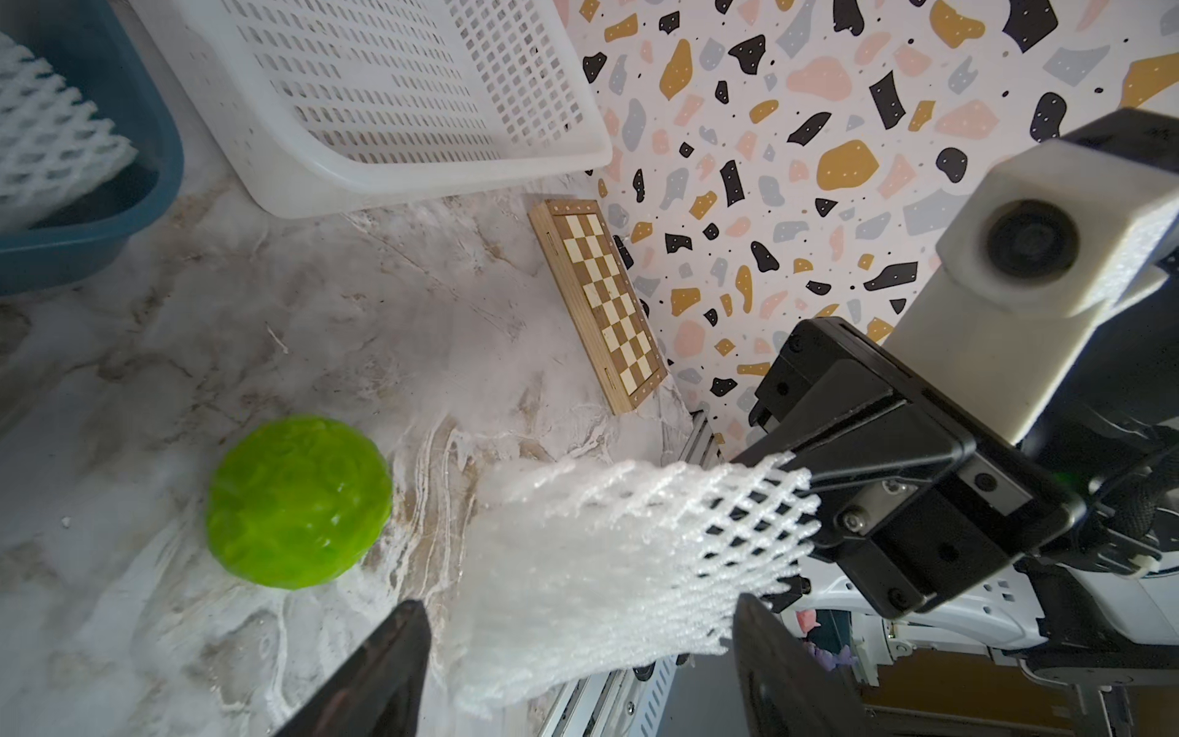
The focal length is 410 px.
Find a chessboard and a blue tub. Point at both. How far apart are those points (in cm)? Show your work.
Chessboard: pixel (579, 249), depth: about 46.9 cm
Blue tub: pixel (116, 80), depth: about 16.0 cm
Difference in the image plane: about 17.9 cm
Depth difference = 46.9 - 16.0 = 30.9 cm
Straight-line distance = sqrt(difference in the image plane^2 + depth difference^2) = sqrt(17.9^2 + 30.9^2) = 35.7 cm
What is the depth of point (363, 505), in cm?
18.7
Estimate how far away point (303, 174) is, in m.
0.193
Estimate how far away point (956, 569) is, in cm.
14.2
